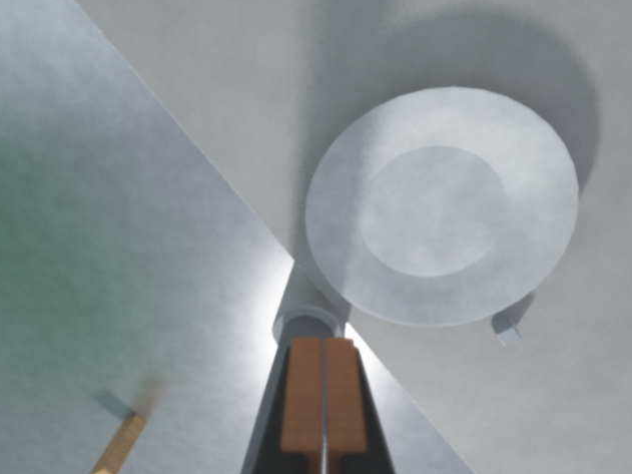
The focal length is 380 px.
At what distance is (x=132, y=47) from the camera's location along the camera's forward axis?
35.1 cm

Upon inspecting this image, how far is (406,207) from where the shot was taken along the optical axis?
38.5 centimetres

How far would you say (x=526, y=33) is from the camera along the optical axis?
30.8 centimetres

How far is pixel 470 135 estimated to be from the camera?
1.121 feet

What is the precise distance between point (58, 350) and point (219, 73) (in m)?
1.60

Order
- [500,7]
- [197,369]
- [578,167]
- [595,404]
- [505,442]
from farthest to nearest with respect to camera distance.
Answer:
[197,369]
[505,442]
[595,404]
[578,167]
[500,7]

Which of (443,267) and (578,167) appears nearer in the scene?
(578,167)

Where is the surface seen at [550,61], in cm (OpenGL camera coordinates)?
(19.2, 14.3, -31.5)

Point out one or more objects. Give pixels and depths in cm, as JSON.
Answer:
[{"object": "block", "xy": [506, 330], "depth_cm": 41.8}, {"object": "plate", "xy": [442, 206], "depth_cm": 38.0}]

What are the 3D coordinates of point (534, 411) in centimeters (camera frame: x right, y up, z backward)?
(28.1, -22.4, -49.6)

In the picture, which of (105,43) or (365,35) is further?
(105,43)

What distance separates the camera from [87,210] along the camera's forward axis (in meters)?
1.19

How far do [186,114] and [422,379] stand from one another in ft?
1.37

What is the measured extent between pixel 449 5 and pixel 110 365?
5.480ft

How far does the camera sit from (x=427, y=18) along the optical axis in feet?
1.02

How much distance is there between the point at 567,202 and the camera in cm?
34.5

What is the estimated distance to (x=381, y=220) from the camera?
0.40 meters

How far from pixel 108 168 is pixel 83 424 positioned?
1.29 metres
